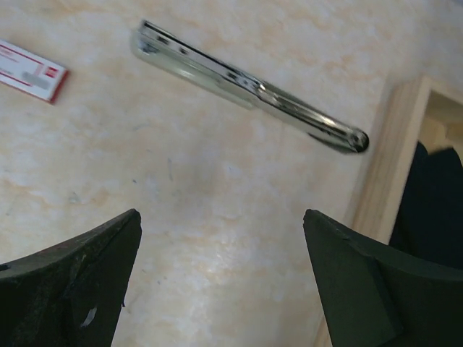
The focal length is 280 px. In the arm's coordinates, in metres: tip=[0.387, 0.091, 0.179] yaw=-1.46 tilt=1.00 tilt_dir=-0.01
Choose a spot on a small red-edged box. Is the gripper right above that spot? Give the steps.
Small red-edged box: at (27, 72)
Going straight down, the gripper lands at: (197, 211)
Error right in the picture ≈ -0.171 m
Error up in the picture ≈ 0.134 m
Picture right, in the arm's axes = (cos(yaw), sin(yaw)) = (cos(-1.46), sin(-1.46)) = (0.111, -0.994)
Picture up, in the arm's axes = (-sin(yaw), cos(yaw)) = (0.994, 0.111)
Move = error right × picture right + error up × picture up = -0.171 × (0.111, -0.994) + 0.134 × (0.994, 0.111) = (0.114, 0.185) m
Target = tip + move = (0.387, 0.091) + (0.114, 0.185) = (0.501, 0.276) m
Length of the move = √(0.114² + 0.185²) = 0.217 m
Lined up (within 0.02 m)? 0.217 ≥ 0.02, so no
